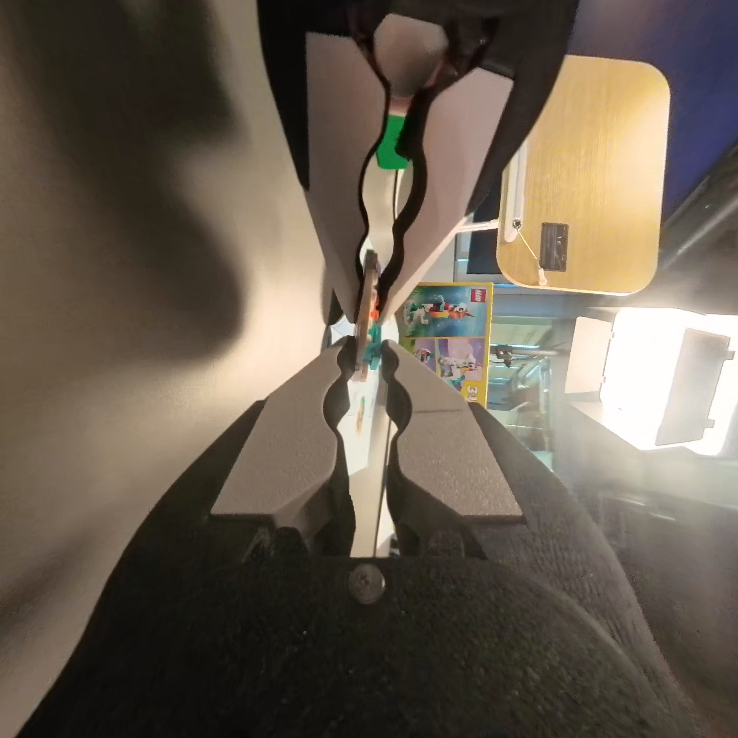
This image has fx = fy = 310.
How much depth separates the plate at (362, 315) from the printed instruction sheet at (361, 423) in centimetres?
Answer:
About 21.4 centimetres
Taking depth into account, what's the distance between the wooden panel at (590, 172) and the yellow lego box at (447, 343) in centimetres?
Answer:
About 33.0 centimetres
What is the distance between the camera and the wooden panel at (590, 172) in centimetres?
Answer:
About 45.6 centimetres
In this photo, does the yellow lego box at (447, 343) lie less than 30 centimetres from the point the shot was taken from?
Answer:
No
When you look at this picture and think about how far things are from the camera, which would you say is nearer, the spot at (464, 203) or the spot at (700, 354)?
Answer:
The spot at (464, 203)
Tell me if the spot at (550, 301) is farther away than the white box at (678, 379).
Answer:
Yes
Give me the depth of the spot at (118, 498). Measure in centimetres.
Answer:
About 9.3 centimetres
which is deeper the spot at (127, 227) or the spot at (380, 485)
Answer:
The spot at (380, 485)
